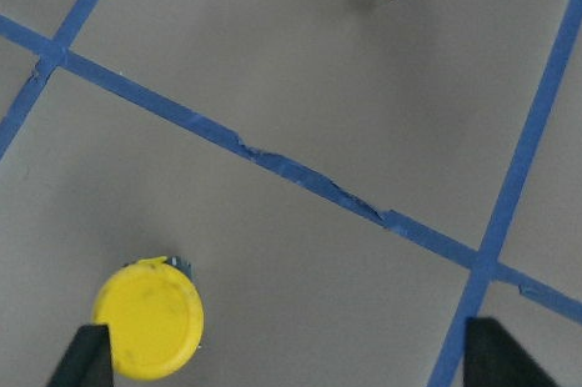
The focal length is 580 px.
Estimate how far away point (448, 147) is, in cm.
29.3
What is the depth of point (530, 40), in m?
0.305
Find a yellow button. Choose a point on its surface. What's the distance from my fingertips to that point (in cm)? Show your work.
Where the fingertips would meet: pixel (283, 334), depth ≈ 16.0 cm
Yellow button: pixel (147, 305), depth ≈ 20.1 cm
Forward = object depth - fingertip depth = 20.1 - 16.0 = 4.1 cm
Right of the fingertips ≈ -4.4 cm
Down from the fingertips ≈ 0.5 cm
Distance = sqrt(forward^2 + right^2 + down^2) = sqrt(4.1^2 + (-4.4)^2 + 0.5^2) = 6.0 cm
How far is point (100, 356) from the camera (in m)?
0.135
